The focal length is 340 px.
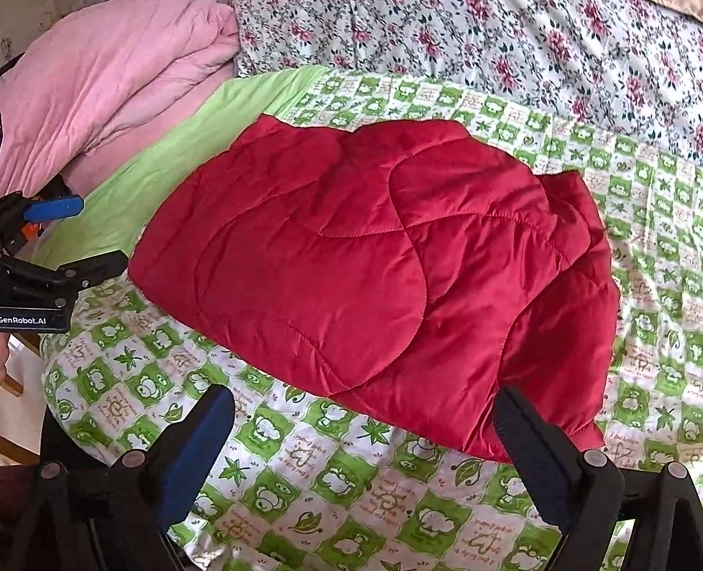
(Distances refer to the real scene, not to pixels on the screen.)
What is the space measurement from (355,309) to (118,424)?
9.90 inches

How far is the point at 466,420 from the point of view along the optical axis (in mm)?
190

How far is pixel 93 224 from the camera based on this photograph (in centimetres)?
51.5

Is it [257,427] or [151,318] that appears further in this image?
[151,318]

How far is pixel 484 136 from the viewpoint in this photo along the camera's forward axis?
0.468 meters

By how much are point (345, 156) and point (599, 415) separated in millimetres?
344

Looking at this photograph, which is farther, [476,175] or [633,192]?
[633,192]

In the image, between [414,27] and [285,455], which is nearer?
[285,455]

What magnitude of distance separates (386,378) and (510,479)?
0.407ft

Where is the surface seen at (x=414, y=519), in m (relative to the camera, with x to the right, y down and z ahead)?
(0.045, 0.170, 0.198)

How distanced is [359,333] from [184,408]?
19.2 cm

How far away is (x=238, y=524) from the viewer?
8.49 inches

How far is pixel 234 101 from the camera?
68.7 centimetres

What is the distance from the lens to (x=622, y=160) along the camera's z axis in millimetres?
372

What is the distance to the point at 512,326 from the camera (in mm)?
218

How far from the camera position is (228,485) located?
24.0 centimetres

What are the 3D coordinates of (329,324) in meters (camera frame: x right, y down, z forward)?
(-0.015, 0.027, 0.228)
